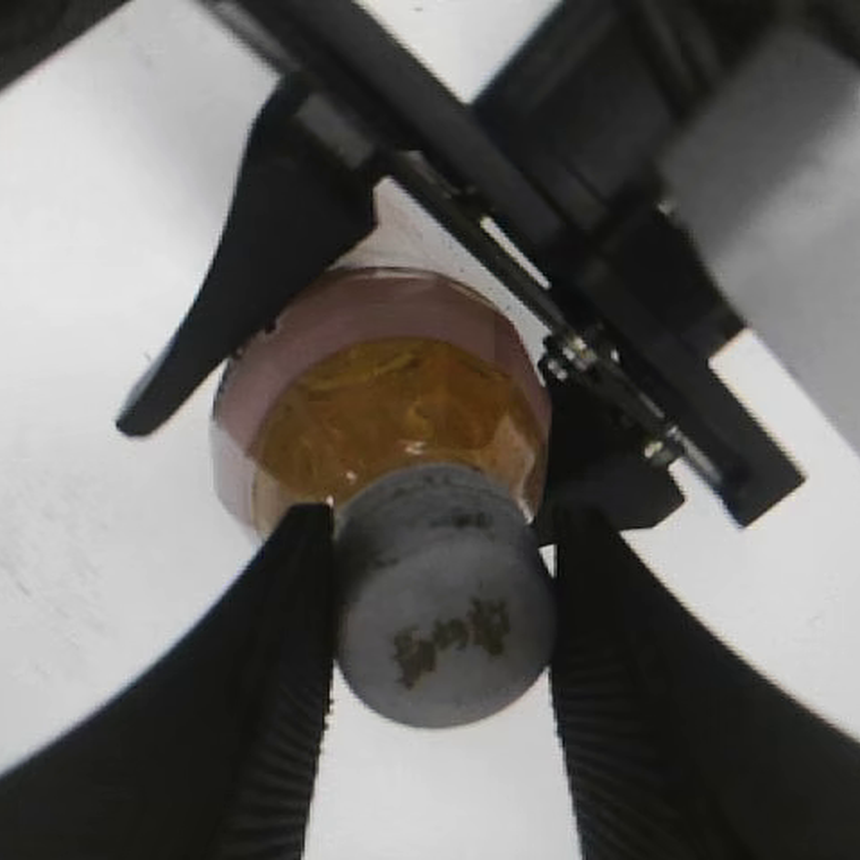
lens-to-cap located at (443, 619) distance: 0.105 m
